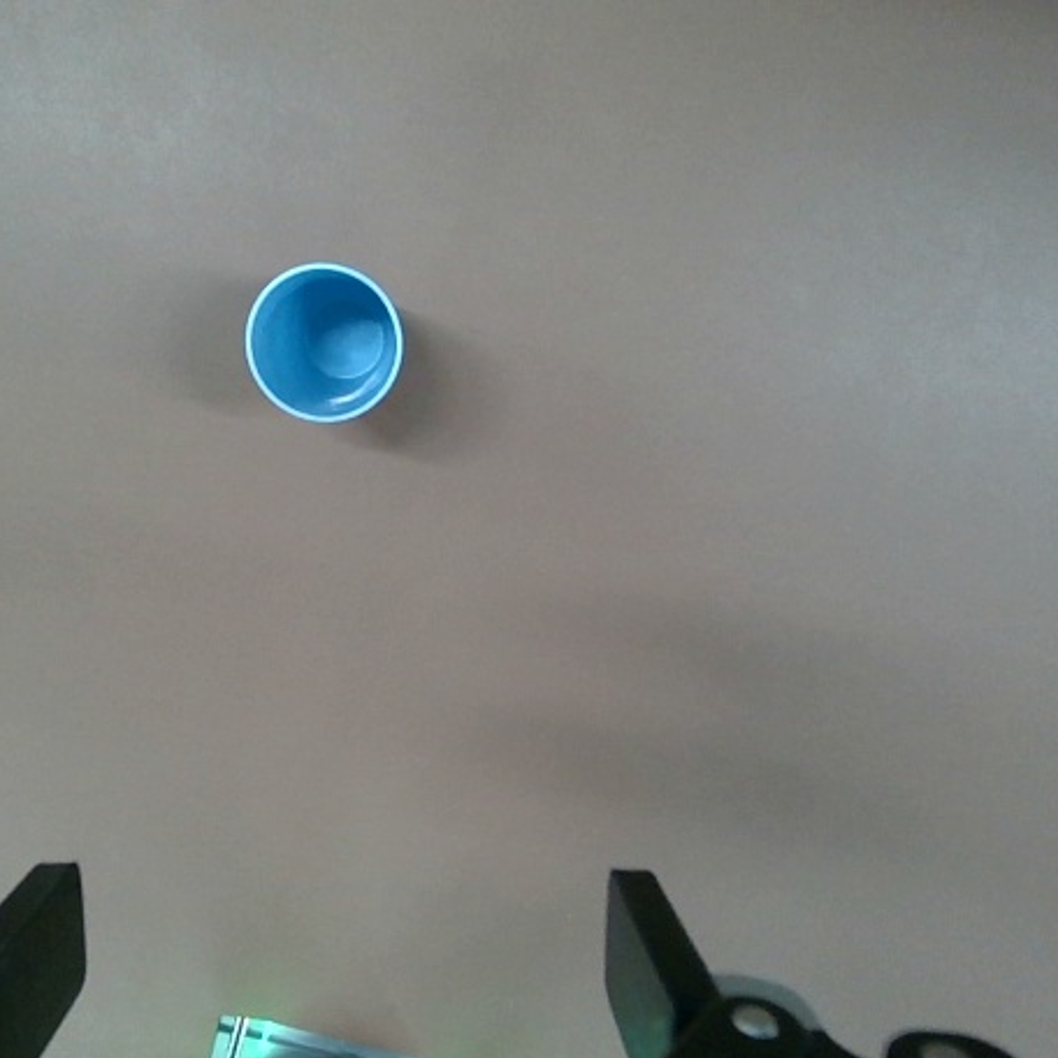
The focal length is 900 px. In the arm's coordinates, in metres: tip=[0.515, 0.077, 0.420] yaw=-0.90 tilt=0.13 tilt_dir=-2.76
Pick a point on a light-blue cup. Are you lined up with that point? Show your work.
Light-blue cup: pixel (325, 342)
Where the gripper would land: (412, 496)
Gap right in the picture ≈ -0.052 m
Gap up in the picture ≈ 0.096 m
Picture right, in the arm's axes = (cos(yaw), sin(yaw)) = (cos(-0.90), sin(-0.90)) = (0.622, -0.783)
Picture up, in the arm's axes = (-sin(yaw), cos(yaw)) = (0.783, 0.622)
Move = gap right × picture right + gap up × picture up = -0.052 × (0.622, -0.783) + 0.096 × (0.783, 0.622) = (0.043, 0.100) m
Goal = tip + move = (0.515, 0.077) + (0.043, 0.100) = (0.558, 0.177) m
Length of the move = √(0.043² + 0.100²) = 0.109 m
Lined up (within 0.02 m)? 0.109 ≥ 0.02, so no
